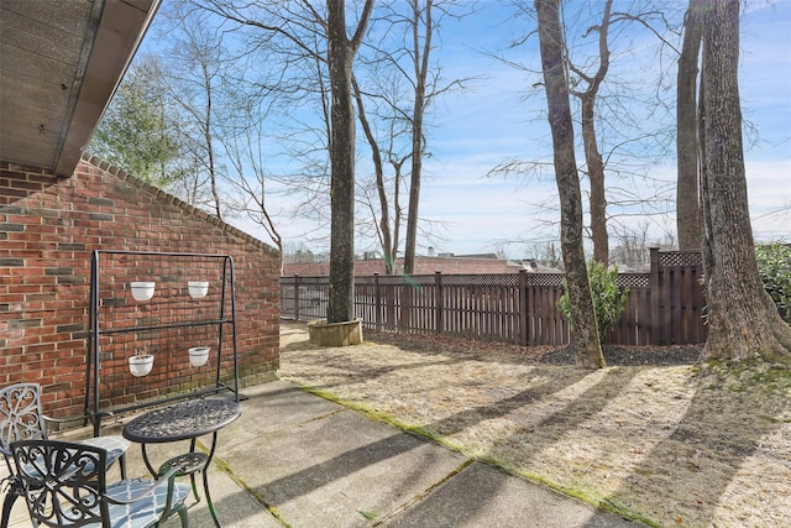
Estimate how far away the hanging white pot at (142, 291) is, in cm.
307.0
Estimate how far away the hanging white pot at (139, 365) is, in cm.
313.0
